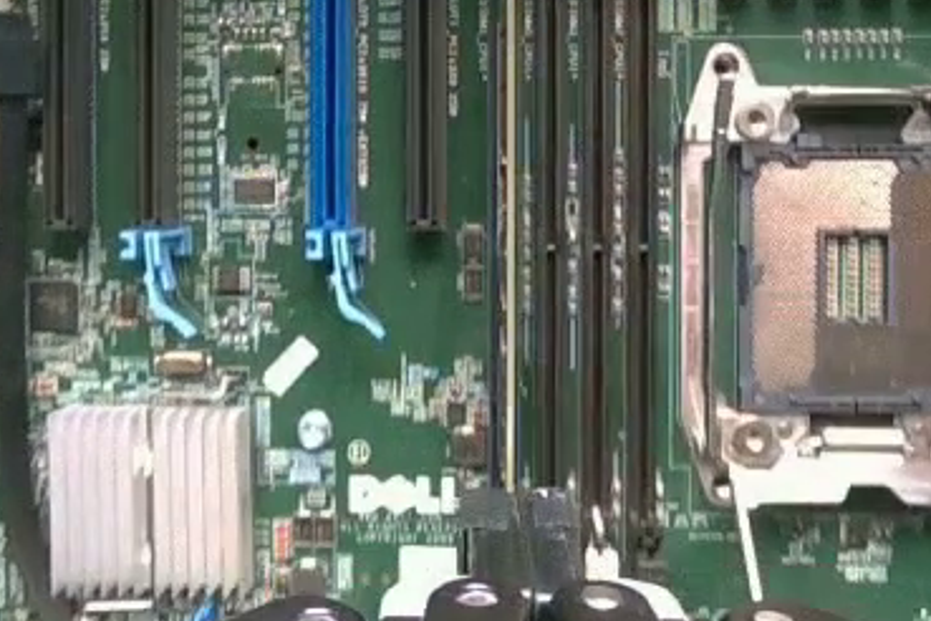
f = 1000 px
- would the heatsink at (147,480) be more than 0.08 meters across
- No
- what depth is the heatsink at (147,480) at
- Roughly 0.225 meters
